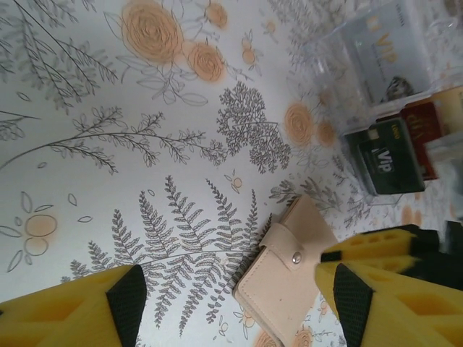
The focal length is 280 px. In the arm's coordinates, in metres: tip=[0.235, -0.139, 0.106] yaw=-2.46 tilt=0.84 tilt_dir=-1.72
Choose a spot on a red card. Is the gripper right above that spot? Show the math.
Red card: pixel (426, 123)
Spot straight below the gripper: (138, 243)
Error right in the image ≈ 0.266 m
Error up in the image ≈ 0.097 m
Image right, in the arm's axes = (cos(yaw), sin(yaw)) = (cos(-2.46), sin(-2.46)) = (-0.777, -0.630)
Image up, in the arm's axes = (-sin(yaw), cos(yaw)) = (0.630, -0.777)
Move = error right × image right + error up × image up = 0.266 × (-0.777, -0.630) + 0.097 × (0.630, -0.777) = (-0.146, -0.243) m
Goal = tip + move = (0.235, -0.139) + (-0.146, -0.243) = (0.089, -0.382) m
Length of the move = √((-0.146)² + (-0.243)²) = 0.283 m
Lined up (within 0.02 m)? 0.283 ≥ 0.02, so no
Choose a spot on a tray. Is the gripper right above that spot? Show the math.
Tray: pixel (341, 79)
Spot straight below the gripper: (138, 243)
Error right in the image ≈ 0.221 m
Error up in the image ≈ 0.153 m
Image right, in the arm's axes = (cos(yaw), sin(yaw)) = (cos(-2.46), sin(-2.46)) = (-0.777, -0.630)
Image up, in the arm's axes = (-sin(yaw), cos(yaw)) = (0.630, -0.777)
Move = error right × image right + error up × image up = 0.221 × (-0.777, -0.630) + 0.153 × (0.630, -0.777) = (-0.075, -0.258) m
Goal = tip + move = (0.235, -0.139) + (-0.075, -0.258) = (0.160, -0.397) m
Length of the move = √((-0.075)² + (-0.258)²) = 0.269 m
Lined up (within 0.02 m)? 0.269 ≥ 0.02, so no
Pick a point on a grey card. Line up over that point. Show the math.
Grey card: pixel (383, 47)
Spot straight below the gripper: (138, 243)
Error right in the image ≈ 0.214 m
Error up in the image ≈ 0.167 m
Image right, in the arm's axes = (cos(yaw), sin(yaw)) = (cos(-2.46), sin(-2.46)) = (-0.777, -0.630)
Image up, in the arm's axes = (-sin(yaw), cos(yaw)) = (0.630, -0.777)
Move = error right × image right + error up × image up = 0.214 × (-0.777, -0.630) + 0.167 × (0.630, -0.777) = (-0.061, -0.265) m
Goal = tip + move = (0.235, -0.139) + (-0.061, -0.265) = (0.174, -0.404) m
Length of the move = √((-0.061)² + (-0.265)²) = 0.272 m
Lined up to begin with (within 0.02 m)? 0.272 ≥ 0.02, so no
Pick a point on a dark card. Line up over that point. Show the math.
Dark card: pixel (387, 155)
Spot straight below the gripper: (138, 243)
Error right in the image ≈ 0.248 m
Error up in the image ≈ 0.066 m
Image right, in the arm's axes = (cos(yaw), sin(yaw)) = (cos(-2.46), sin(-2.46)) = (-0.777, -0.630)
Image up, in the arm's axes = (-sin(yaw), cos(yaw)) = (0.630, -0.777)
Move = error right × image right + error up × image up = 0.248 × (-0.777, -0.630) + 0.066 × (0.630, -0.777) = (-0.151, -0.208) m
Goal = tip + move = (0.235, -0.139) + (-0.151, -0.208) = (0.084, -0.347) m
Length of the move = √((-0.151)² + (-0.208)²) = 0.257 m
Lined up to begin with (within 0.02 m)? 0.257 ≥ 0.02, so no
